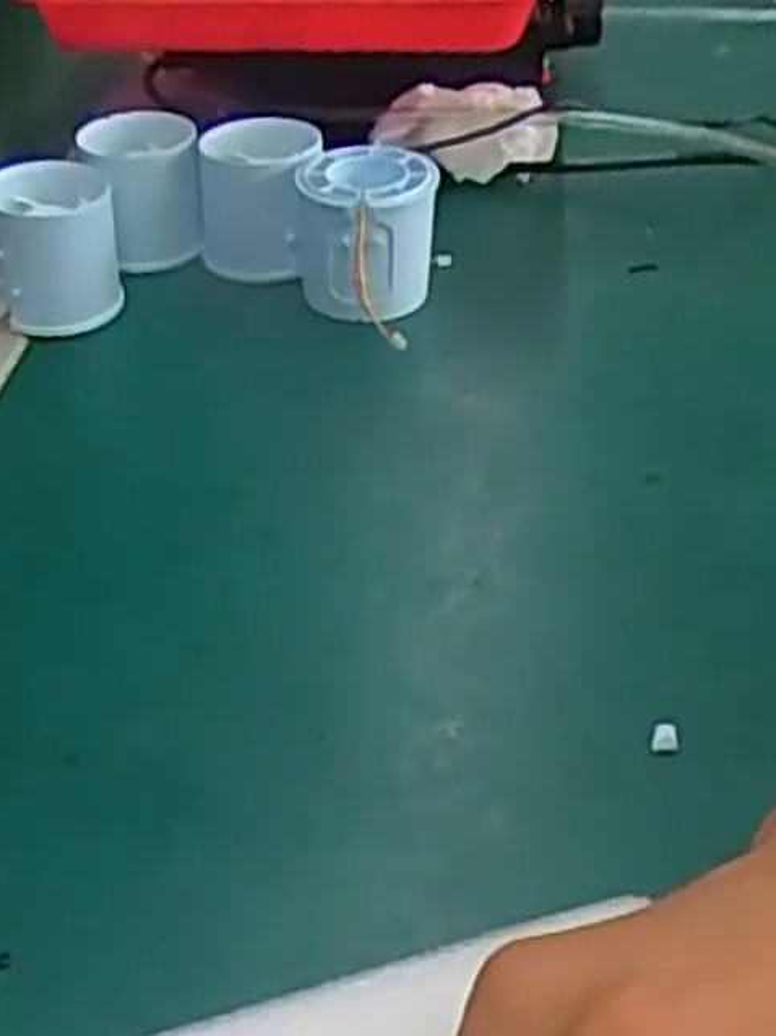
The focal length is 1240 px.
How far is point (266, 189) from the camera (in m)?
0.500
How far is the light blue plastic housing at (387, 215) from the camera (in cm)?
49.5
